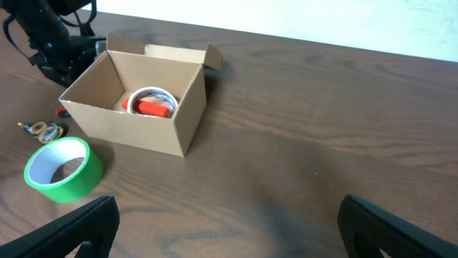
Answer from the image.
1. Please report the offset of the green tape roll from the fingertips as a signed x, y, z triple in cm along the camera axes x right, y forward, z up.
-25.8, 28.1, 0.2
